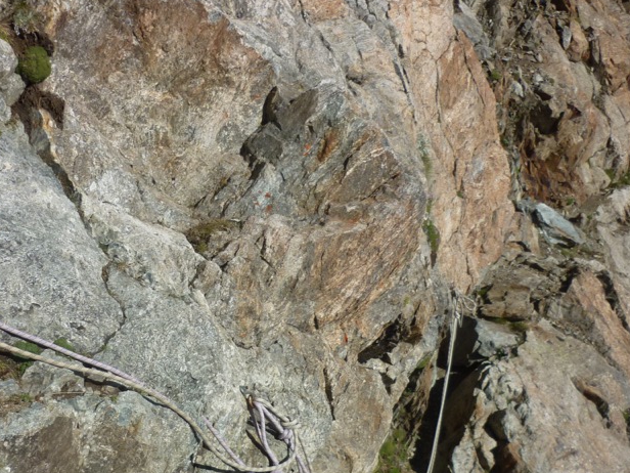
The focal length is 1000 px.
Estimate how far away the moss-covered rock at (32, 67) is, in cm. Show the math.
Edges: (34, 45), (34, 84)
Physical size: about 9.3 cm
Size in pixels = 84 - 45 = 39 px
Distance from the camera = focal length * physical size / size in pixels = 1000 * 9.3 / 39 = 238.5 cm
